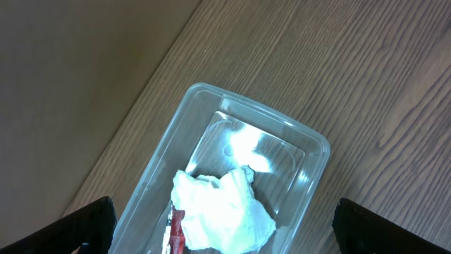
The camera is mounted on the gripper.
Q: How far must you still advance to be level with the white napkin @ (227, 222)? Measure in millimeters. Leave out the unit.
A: 158
